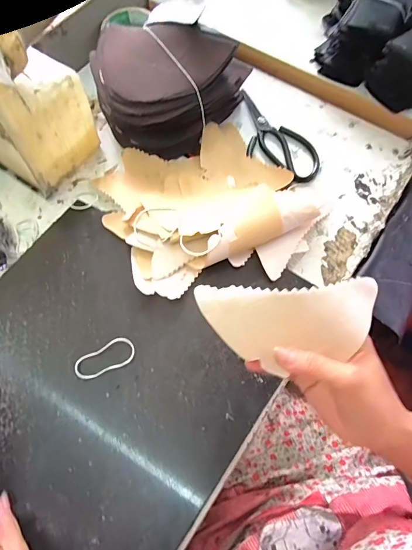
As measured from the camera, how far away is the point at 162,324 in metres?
0.41

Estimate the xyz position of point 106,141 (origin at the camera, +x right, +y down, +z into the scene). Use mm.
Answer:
(-146, -197, 528)

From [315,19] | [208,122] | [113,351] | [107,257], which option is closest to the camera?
[113,351]

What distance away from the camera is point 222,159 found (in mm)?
509

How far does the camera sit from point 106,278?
1.434 feet

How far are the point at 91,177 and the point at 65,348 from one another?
0.24 m

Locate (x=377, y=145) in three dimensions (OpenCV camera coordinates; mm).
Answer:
(252, -190, 526)

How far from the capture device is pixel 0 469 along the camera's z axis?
1.176ft

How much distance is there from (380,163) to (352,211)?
0.310 feet

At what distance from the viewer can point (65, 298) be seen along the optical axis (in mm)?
427

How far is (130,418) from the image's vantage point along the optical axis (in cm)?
37.7

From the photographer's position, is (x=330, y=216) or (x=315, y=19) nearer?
(x=330, y=216)

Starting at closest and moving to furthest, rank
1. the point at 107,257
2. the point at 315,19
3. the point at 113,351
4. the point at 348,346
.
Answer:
the point at 348,346 < the point at 113,351 < the point at 107,257 < the point at 315,19

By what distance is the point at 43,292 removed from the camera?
1.400ft

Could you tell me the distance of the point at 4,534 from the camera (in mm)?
314

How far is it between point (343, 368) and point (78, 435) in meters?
0.27

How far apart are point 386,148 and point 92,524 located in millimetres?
592

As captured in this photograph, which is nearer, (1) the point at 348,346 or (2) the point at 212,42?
(1) the point at 348,346

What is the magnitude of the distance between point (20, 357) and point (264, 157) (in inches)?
16.10

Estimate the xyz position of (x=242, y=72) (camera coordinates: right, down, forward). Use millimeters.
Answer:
(52, -289, 511)

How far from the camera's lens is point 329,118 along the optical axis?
544mm

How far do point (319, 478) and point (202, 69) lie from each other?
0.51 metres

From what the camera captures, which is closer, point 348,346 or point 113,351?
point 348,346
